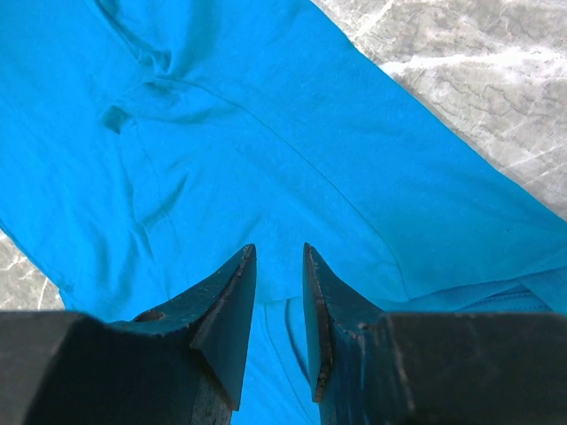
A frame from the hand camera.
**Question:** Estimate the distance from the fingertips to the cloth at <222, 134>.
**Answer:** 11.4 centimeters in a straight line.

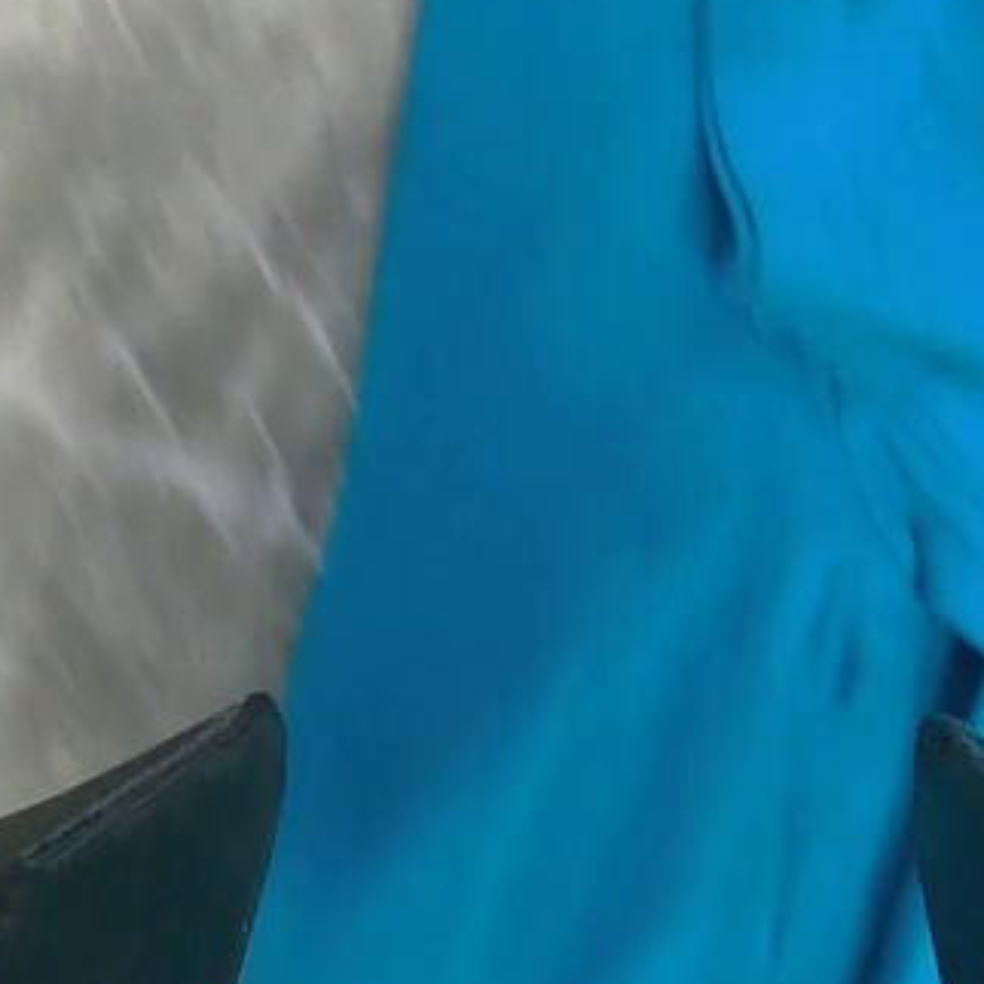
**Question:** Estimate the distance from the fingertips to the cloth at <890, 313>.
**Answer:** 9.1 centimeters in a straight line.

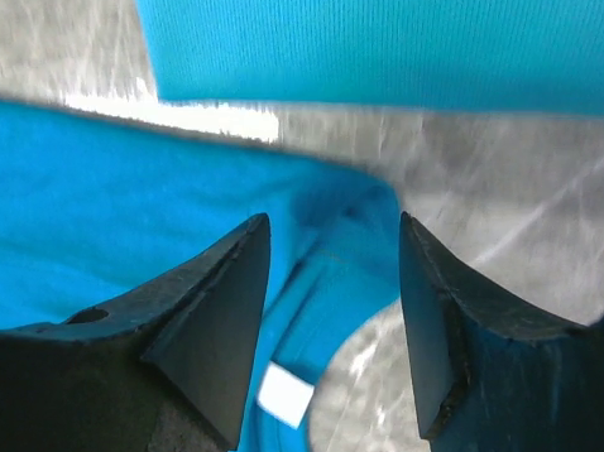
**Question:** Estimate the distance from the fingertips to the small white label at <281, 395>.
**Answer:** 10.7 centimeters in a straight line.

